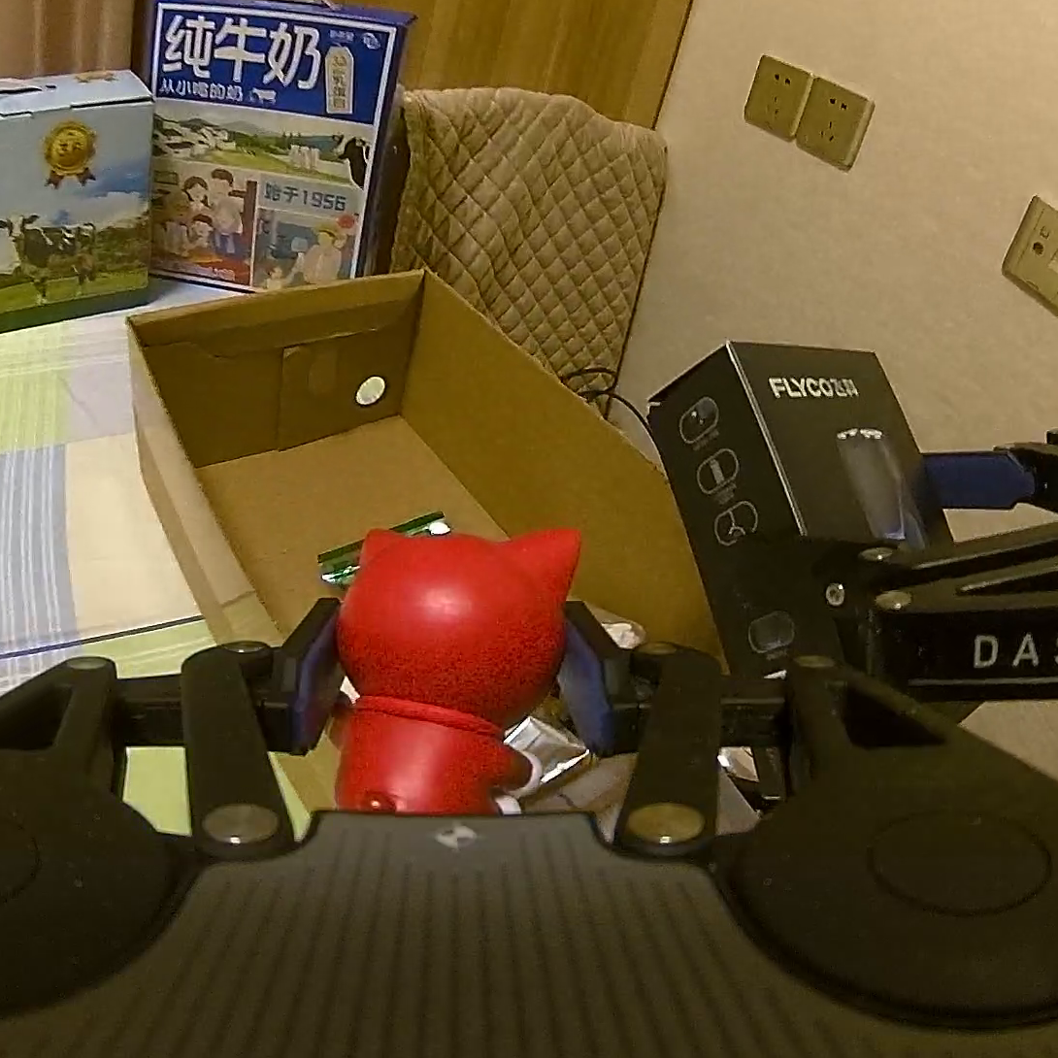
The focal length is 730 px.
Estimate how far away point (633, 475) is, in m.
0.38
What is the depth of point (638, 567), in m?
0.39
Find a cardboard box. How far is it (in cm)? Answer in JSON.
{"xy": [0, 198], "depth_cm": 47.6}
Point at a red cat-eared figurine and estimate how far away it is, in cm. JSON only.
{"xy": [453, 623], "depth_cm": 12.3}
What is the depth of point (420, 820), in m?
0.06
